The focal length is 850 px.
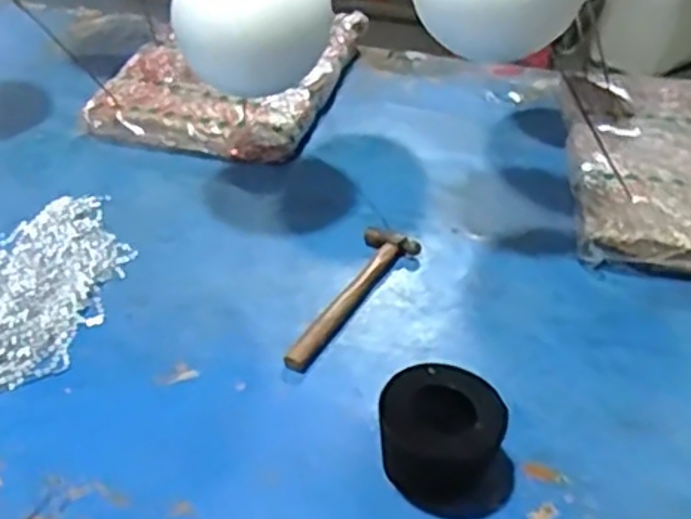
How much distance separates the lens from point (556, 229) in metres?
1.212

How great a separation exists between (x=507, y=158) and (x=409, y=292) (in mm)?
404

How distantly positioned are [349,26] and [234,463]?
1.127 metres

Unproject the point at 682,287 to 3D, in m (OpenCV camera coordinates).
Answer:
(0.427, 0.034, 1.118)

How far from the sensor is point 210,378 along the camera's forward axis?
93.1 centimetres

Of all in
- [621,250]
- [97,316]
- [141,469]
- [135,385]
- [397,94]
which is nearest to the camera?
[141,469]

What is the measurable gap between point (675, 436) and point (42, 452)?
64.6 centimetres

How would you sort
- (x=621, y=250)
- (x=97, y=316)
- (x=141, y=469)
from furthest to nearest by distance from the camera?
(x=621, y=250), (x=97, y=316), (x=141, y=469)

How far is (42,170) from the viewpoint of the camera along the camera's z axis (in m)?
1.277

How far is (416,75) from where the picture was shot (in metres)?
1.646

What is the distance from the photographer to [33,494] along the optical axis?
796 millimetres

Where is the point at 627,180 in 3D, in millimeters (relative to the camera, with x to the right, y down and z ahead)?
(400, -114, 1241)

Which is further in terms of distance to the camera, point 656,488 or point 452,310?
point 452,310

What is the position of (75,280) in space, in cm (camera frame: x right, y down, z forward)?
(-34.2, 2.6, 104.7)

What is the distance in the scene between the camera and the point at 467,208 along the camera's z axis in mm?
1273

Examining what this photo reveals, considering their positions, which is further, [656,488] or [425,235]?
[425,235]

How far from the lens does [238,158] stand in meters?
1.319

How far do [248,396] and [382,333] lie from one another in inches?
7.38

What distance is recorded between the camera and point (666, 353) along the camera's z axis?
101.2cm

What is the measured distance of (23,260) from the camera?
1057 millimetres

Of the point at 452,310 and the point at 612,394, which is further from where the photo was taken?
the point at 452,310

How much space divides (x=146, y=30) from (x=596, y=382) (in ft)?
4.007

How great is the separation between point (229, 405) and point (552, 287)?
17.89 inches
